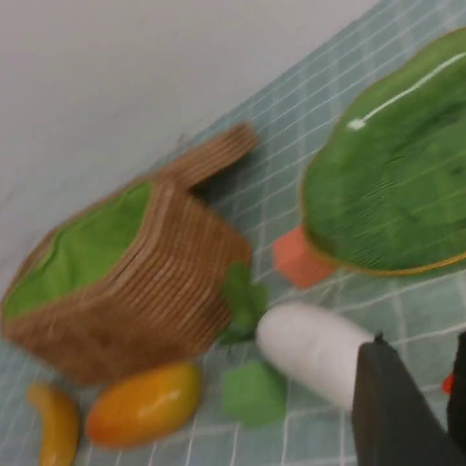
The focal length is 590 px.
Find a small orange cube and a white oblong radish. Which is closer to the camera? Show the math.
Small orange cube: at (300, 264), depth ≈ 48.9 cm
White oblong radish: at (309, 340), depth ≈ 38.7 cm
Compare the depths: 38.7 < 48.9
Answer: white oblong radish
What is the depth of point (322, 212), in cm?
51.1
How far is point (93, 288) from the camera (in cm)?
51.6
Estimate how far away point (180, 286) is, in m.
0.518
